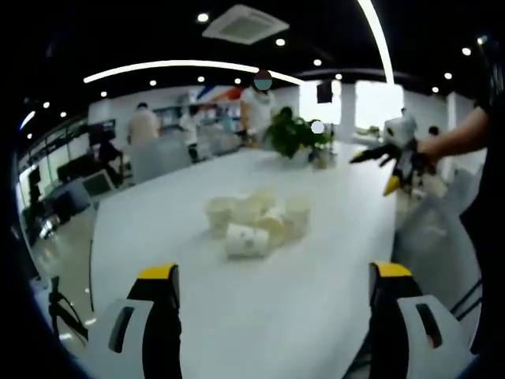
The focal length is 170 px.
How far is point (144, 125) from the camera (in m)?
1.606
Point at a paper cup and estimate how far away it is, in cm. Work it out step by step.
Position in the image: (246, 241)
Edges: (225, 240), (268, 240)
Size in the image = 268 - 225 = 43 px
Physical size: about 8.8 cm
Distance = focal length * physical size / size in the image = 170 * 8.8 / 43 = 34.8 cm
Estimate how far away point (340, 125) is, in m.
4.832
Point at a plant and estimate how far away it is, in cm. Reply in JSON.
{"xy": [289, 133], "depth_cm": 80.9}
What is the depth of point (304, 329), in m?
0.194
